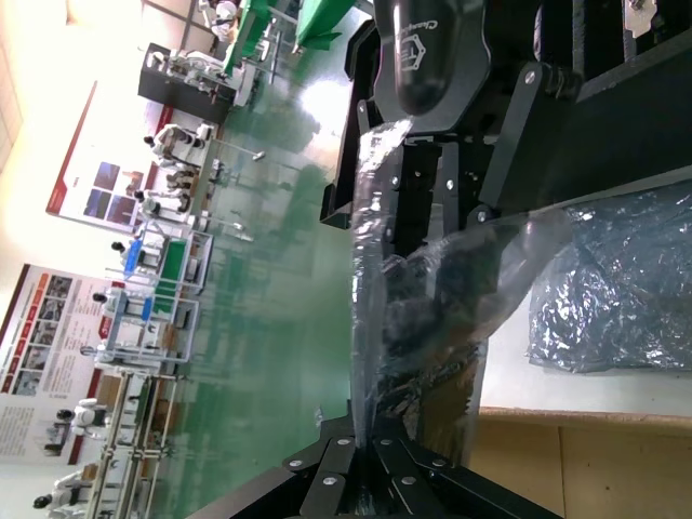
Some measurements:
The camera is separated from point (568, 387) by 1.3 ft.
Between point (503, 443) and point (106, 411), the nearer to the camera turns out to be point (503, 443).
Between point (323, 233) and point (255, 89), the one that comes first in depth is point (323, 233).
